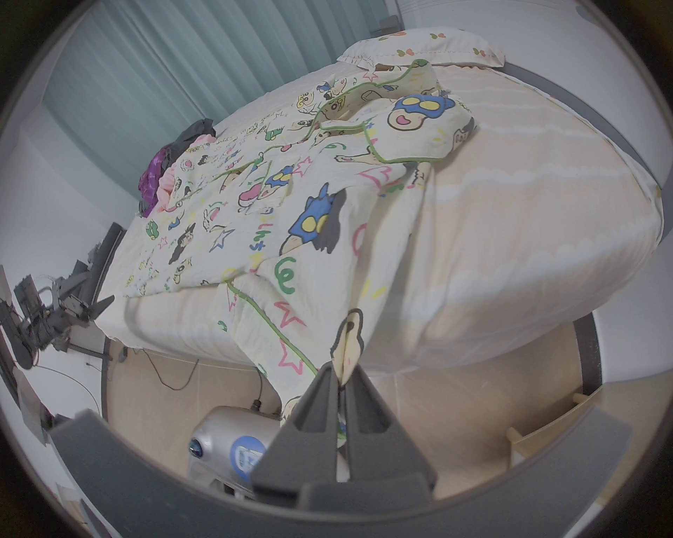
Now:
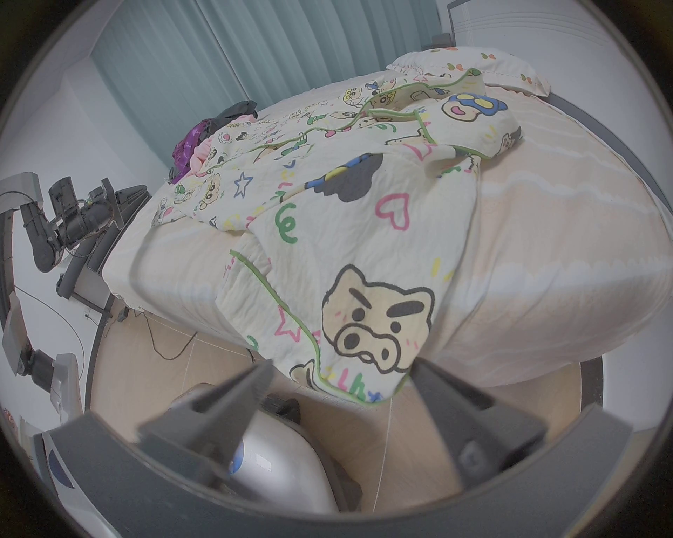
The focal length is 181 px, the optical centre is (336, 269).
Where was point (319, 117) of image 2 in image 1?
[276, 132]
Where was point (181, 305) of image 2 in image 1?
[183, 344]
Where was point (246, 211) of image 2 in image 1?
[223, 256]
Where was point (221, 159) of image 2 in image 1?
[187, 189]
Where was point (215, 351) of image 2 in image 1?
[221, 372]
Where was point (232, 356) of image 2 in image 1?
[239, 374]
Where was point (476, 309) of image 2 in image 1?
[437, 314]
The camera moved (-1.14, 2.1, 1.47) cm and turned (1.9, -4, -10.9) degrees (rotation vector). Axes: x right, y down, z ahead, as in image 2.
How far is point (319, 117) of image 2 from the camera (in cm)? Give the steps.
Same point in image 1: (276, 132)
Lens distortion: too large to triangulate
Depth: about 25.2 cm
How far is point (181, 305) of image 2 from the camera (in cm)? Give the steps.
Same point in image 1: (183, 344)
Lens distortion: too large to triangulate
Depth: about 17.3 cm
